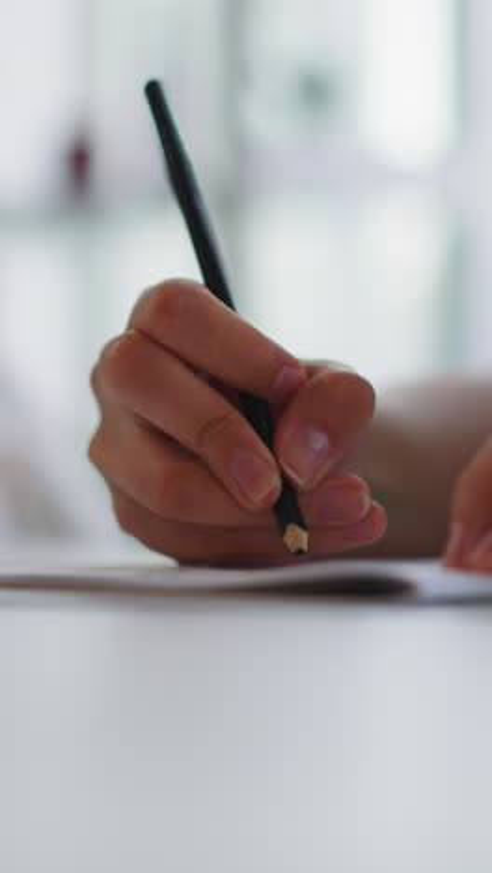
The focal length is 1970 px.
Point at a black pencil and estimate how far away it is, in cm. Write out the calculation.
Location: (220, 293)
Edges: (153, 81), (302, 551)
Size in pixels = √((302 − 153)² + (551 − 81)²) = 493 px
Physical size ≈ 15.5 cm
Distance from the camera = focal length × physical size ÷ size in pixels = 1970 × 15.5 ÷ 493 = 61.9 cm
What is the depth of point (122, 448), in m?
0.67
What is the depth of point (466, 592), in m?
0.60
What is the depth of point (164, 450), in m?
0.65
